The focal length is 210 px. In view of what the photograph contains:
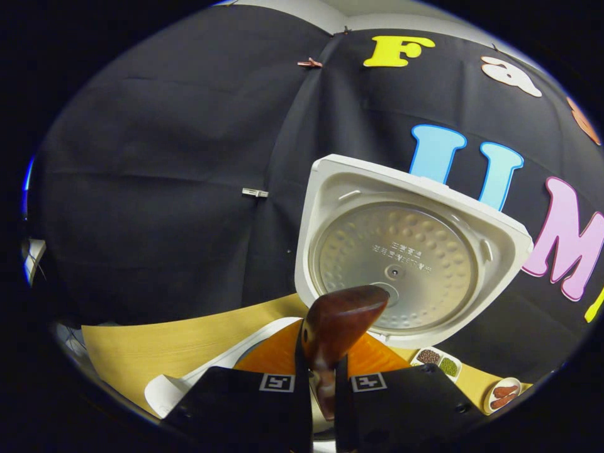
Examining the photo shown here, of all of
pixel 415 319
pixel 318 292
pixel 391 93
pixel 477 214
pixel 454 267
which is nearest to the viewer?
pixel 477 214

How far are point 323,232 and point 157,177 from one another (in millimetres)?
793

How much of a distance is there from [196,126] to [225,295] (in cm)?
92.1

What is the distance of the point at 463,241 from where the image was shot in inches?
5.52

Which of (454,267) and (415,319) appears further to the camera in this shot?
(415,319)

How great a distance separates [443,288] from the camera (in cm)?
16.3

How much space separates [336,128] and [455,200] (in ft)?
1.90

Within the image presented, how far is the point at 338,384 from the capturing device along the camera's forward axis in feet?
0.20

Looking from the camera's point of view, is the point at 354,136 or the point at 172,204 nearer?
the point at 354,136

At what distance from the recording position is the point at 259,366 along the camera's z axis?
0.07 m

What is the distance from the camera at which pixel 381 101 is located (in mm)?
496

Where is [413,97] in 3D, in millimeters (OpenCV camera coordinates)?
(336, -471, 436)

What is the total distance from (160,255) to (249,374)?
36.20 inches

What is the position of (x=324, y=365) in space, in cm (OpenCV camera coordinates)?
(1.0, 8.0, 7.9)

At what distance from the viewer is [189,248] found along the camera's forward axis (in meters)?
0.81

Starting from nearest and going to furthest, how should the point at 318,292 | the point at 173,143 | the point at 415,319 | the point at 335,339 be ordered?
1. the point at 335,339
2. the point at 415,319
3. the point at 318,292
4. the point at 173,143

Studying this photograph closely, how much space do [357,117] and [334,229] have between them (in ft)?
1.78

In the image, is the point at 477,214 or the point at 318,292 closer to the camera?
the point at 477,214

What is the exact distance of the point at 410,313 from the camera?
195 millimetres

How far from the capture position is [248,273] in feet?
2.90

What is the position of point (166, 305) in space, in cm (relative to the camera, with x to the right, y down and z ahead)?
(-70.7, 44.4, 78.5)

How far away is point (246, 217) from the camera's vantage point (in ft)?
2.79

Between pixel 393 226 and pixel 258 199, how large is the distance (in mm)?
676
